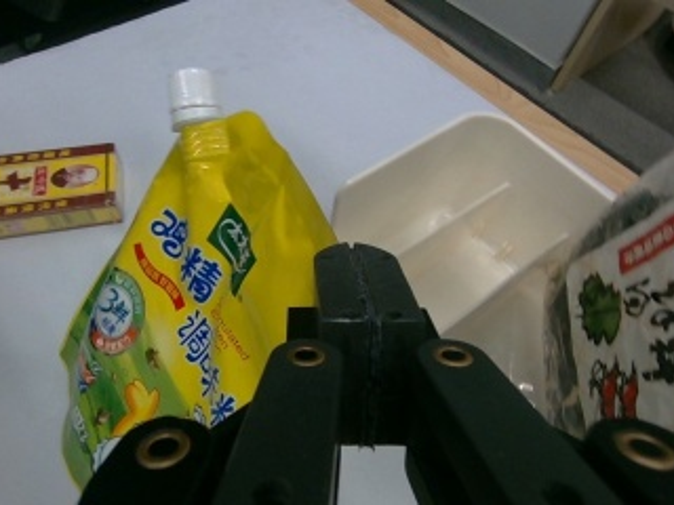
pixel of the small yellow box: [24, 192]
3D dist the point at [536, 148] to the point at [150, 148]: 11.2 inches
camera depth of the point at [445, 377]: 2.6 inches
